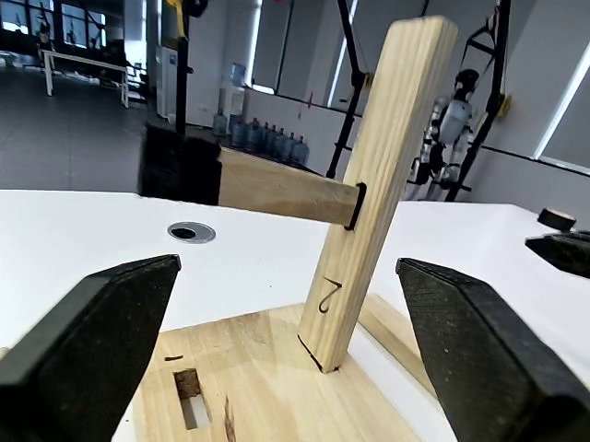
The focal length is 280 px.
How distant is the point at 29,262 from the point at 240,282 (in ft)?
0.604

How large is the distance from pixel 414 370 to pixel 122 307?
240 millimetres

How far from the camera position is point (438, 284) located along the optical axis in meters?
0.075

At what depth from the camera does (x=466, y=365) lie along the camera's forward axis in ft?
0.202

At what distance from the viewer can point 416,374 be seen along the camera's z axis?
0.234m

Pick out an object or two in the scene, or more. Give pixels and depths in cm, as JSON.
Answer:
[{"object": "upright leg", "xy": [383, 184], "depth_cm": 17.4}]

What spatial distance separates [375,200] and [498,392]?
0.137 m

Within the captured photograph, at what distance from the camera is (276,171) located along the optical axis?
0.141 m

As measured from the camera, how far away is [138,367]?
7.2cm

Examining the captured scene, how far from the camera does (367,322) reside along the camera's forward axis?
0.275 m

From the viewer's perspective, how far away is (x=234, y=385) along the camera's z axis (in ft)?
0.537

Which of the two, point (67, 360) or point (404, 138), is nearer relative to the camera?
point (67, 360)

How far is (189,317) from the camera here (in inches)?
9.28

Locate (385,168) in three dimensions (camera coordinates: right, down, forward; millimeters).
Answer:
(56, -45, 173)

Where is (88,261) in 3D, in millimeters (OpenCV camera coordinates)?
(-195, 20, 266)

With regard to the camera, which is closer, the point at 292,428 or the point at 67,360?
the point at 67,360

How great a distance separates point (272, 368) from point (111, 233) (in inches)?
9.95
